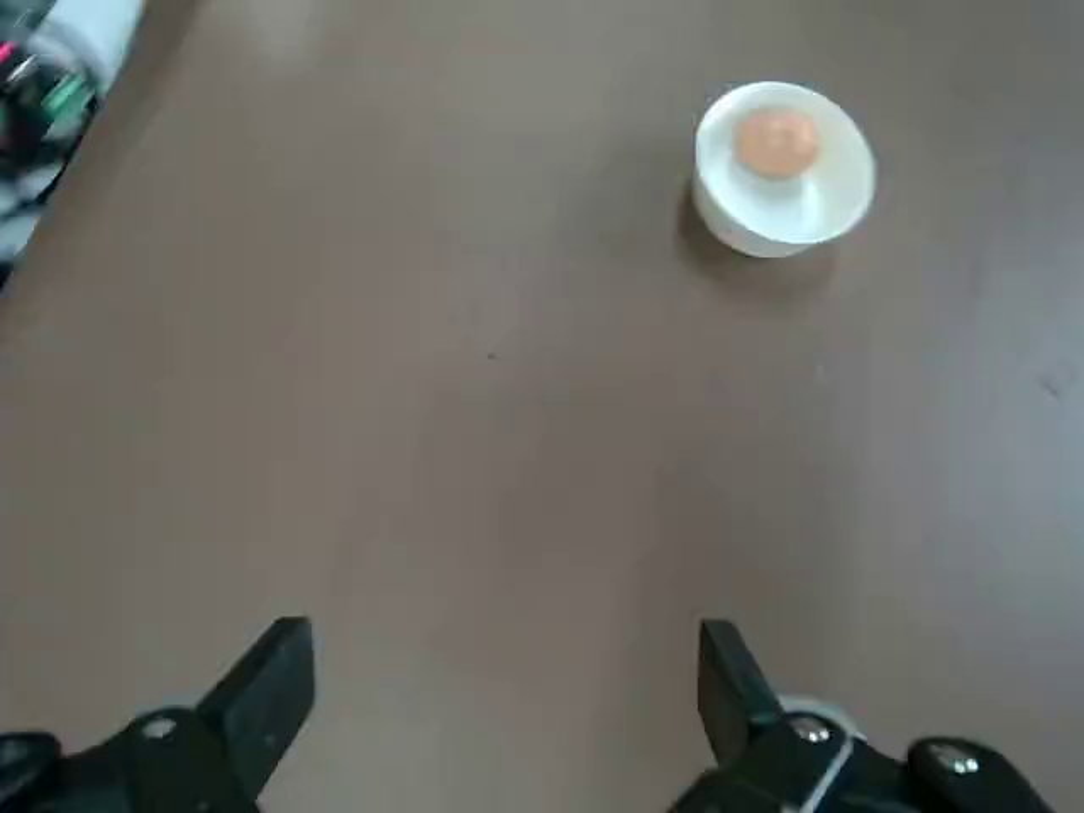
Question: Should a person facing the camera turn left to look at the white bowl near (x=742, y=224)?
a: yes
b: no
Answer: a

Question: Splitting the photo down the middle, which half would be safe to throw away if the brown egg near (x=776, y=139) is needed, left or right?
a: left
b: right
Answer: a

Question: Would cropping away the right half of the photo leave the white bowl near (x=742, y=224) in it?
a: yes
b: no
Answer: b

